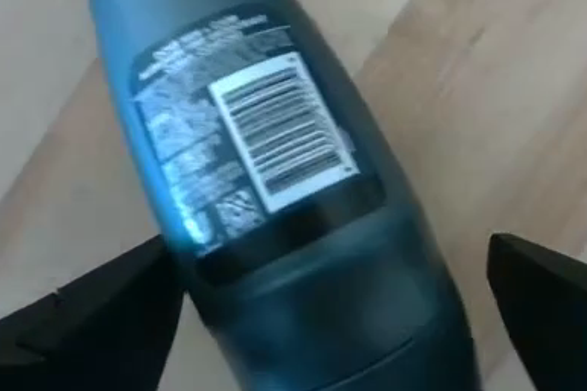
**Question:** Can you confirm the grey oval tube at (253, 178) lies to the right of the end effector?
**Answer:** no

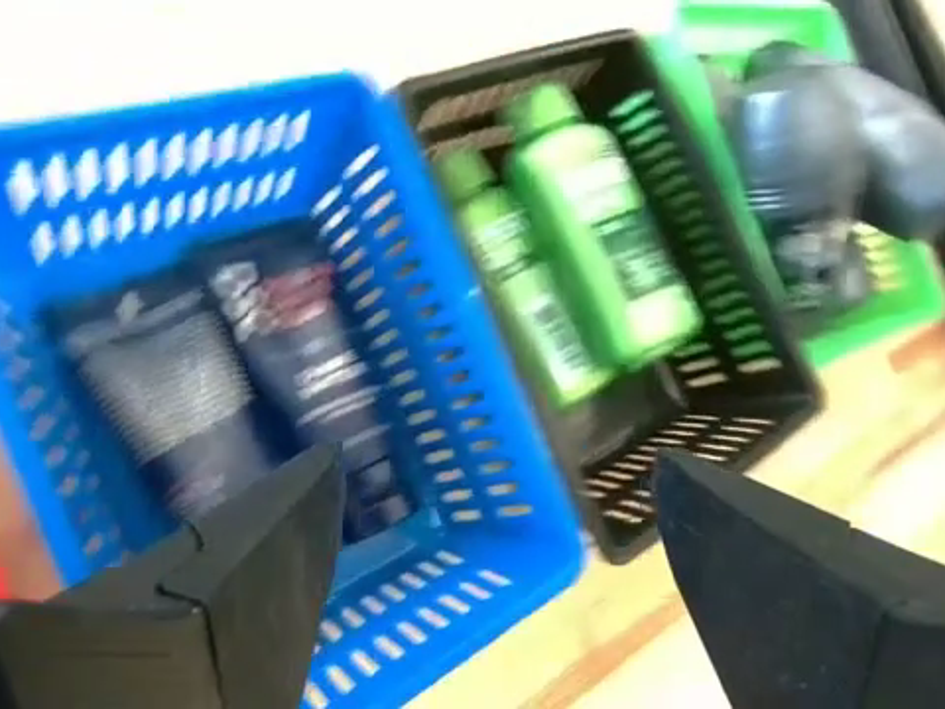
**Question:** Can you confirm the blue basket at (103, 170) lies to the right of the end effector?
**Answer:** no

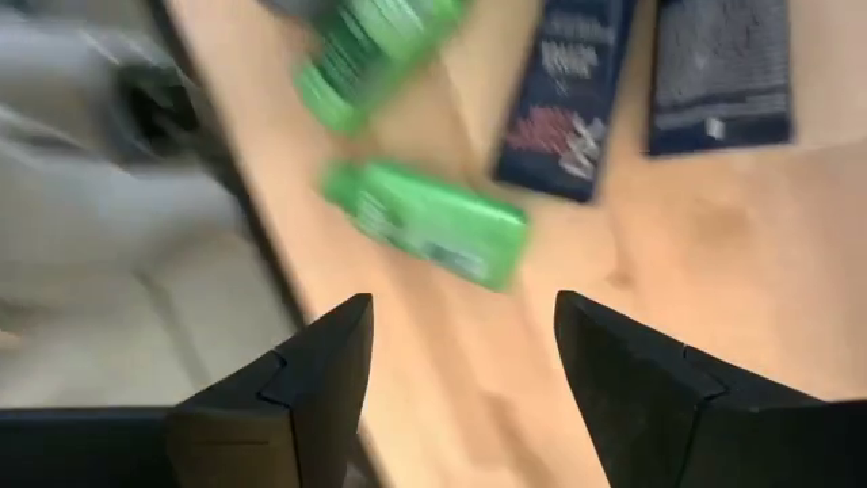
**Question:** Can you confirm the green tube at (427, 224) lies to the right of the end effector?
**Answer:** no

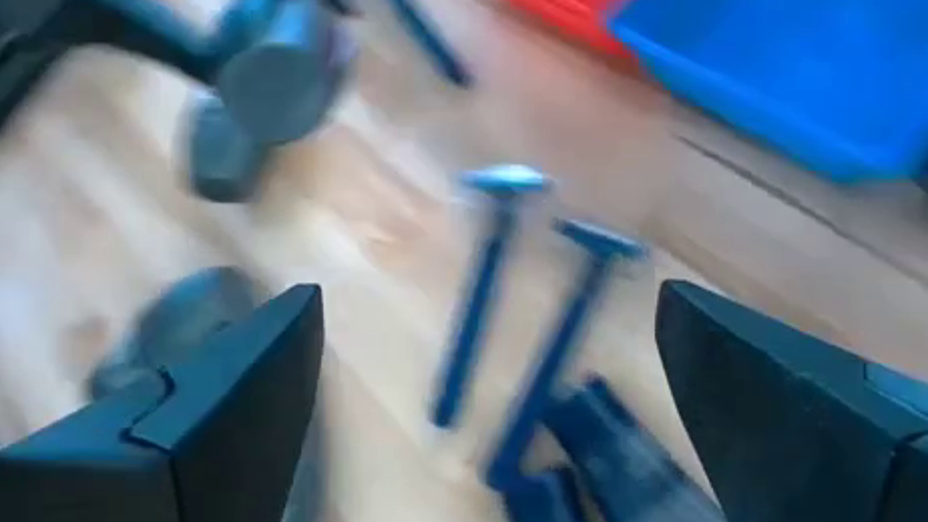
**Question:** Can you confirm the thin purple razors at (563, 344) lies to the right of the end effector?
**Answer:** yes

